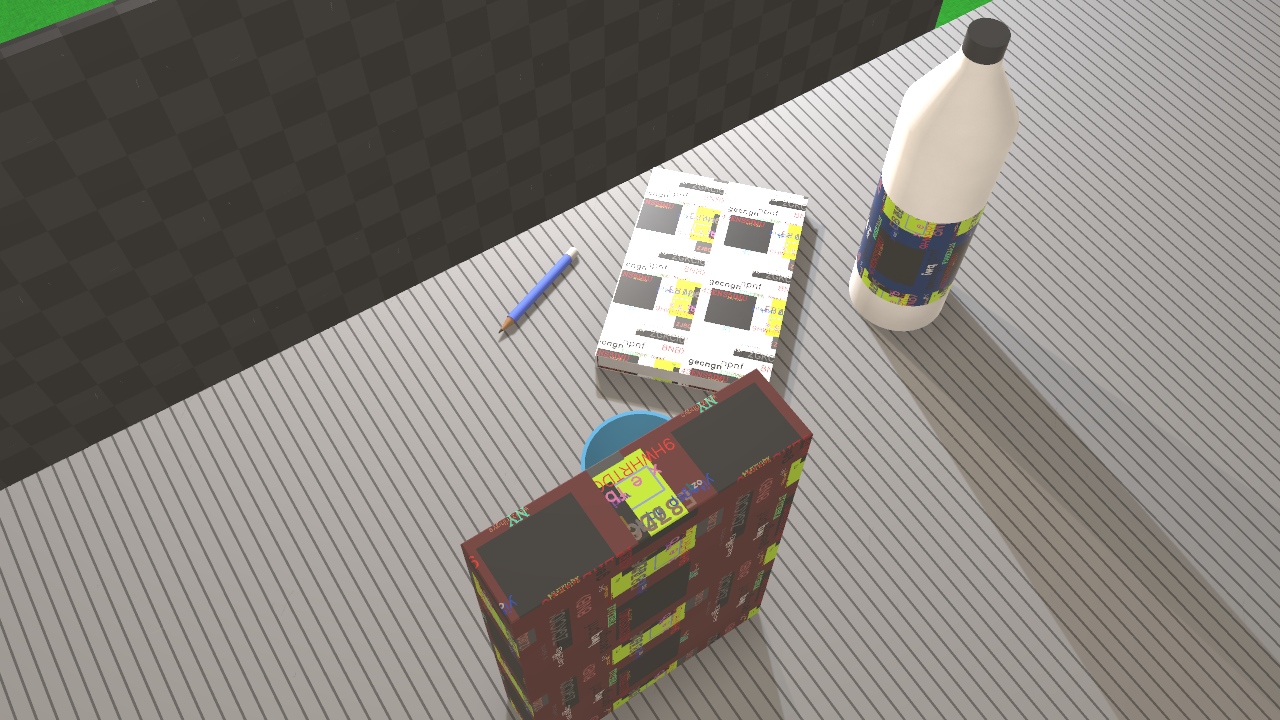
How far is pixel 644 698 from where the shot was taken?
845 mm

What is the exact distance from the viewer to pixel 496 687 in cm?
84.8

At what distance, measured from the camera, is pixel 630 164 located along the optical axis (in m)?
1.63

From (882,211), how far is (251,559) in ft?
1.91

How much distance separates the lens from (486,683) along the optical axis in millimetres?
850

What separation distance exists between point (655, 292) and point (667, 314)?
26 mm

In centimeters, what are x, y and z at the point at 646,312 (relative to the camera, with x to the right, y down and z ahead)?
(0.6, -4.2, 100.6)

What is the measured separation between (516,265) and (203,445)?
0.32m

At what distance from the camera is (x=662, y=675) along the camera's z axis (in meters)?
0.85

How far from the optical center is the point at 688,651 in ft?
2.76

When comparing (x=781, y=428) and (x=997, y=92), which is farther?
(x=997, y=92)

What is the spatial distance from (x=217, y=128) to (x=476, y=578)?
2.453ft

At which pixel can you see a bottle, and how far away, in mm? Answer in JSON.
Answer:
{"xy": [936, 182], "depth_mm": 856}

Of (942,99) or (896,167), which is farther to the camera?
(896,167)

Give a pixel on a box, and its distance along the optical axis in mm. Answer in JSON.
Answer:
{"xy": [640, 555], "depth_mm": 611}

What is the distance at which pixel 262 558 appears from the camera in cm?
90.0

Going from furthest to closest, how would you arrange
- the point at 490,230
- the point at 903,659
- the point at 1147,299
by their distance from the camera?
the point at 490,230 → the point at 1147,299 → the point at 903,659

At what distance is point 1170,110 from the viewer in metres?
1.18

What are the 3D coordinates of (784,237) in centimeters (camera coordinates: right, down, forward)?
(13.5, -11.5, 105.4)
